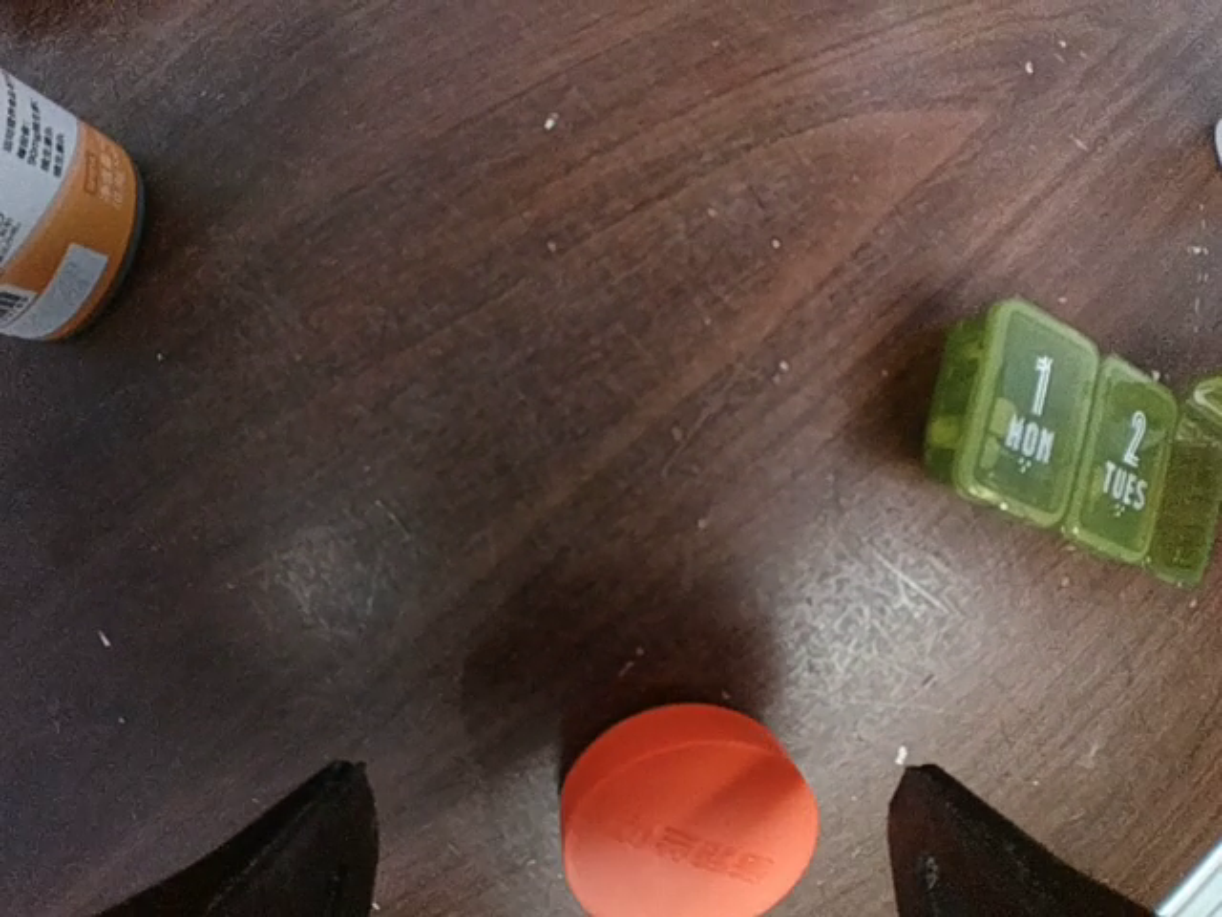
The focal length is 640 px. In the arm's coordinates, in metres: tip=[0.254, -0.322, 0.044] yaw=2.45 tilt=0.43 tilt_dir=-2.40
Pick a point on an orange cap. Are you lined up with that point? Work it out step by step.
Orange cap: pixel (690, 812)
Spot straight below the gripper: (632, 791)
Error right in the image ≈ 0.010 m
Error up in the image ≈ -0.005 m
Image right, in the arm's axes = (cos(yaw), sin(yaw)) = (cos(2.45), sin(2.45)) = (-0.770, 0.638)
Image up, in the arm's axes = (-sin(yaw), cos(yaw)) = (-0.638, -0.770)
Move = error right · image right + error up · image up = 0.010 · (-0.770, 0.638) + (-0.005) · (-0.638, -0.770) = (-0.005, 0.010) m
Goal = tip + move = (0.254, -0.322) + (-0.005, 0.010) = (0.249, -0.312) m
Distance to move = √((-0.005)² + 0.010²) = 0.011 m
Lined up (within 0.02 m)? 0.011 < 0.02, so yes
